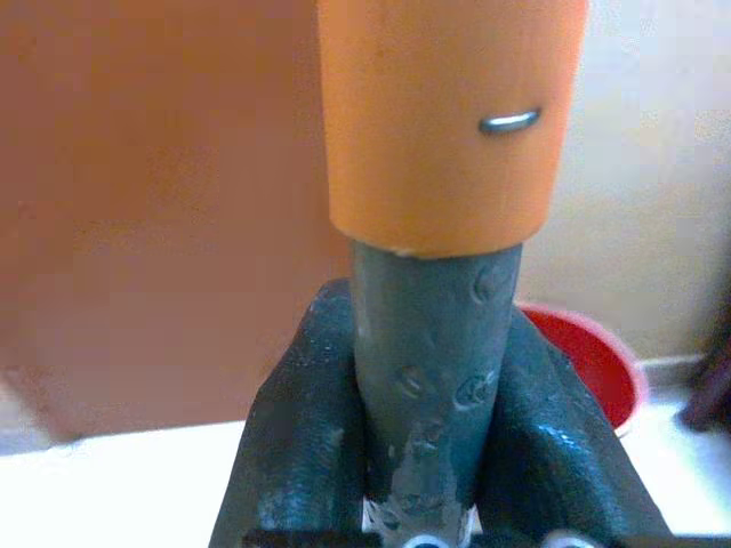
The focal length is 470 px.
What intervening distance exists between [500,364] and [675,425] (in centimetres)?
106.6

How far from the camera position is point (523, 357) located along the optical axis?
0.065 metres

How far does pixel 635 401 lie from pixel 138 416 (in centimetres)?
87.6

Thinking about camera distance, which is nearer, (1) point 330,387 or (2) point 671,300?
(1) point 330,387

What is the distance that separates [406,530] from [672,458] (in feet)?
3.319

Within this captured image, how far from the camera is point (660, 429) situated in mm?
903

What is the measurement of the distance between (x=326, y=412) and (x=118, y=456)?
1038 millimetres

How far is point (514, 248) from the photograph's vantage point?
0.060 m

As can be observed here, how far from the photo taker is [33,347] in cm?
80.4

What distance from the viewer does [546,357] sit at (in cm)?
6.6

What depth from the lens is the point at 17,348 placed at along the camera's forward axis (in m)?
0.802

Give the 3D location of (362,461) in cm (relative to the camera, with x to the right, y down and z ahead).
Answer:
(-0.1, 2.7, 6.8)

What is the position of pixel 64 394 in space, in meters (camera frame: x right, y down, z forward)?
(-0.566, 0.222, 0.862)

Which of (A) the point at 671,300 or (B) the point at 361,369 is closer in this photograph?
(B) the point at 361,369

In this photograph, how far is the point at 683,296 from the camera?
33.71 inches

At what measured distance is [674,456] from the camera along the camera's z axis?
2.837ft

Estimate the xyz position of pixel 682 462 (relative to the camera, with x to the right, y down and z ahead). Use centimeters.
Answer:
(57.8, 34.7, 85.6)

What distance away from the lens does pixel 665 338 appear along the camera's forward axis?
0.930 meters

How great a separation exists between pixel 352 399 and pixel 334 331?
1.1cm

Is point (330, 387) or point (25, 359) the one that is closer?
point (330, 387)

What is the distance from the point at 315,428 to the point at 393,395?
0.011m
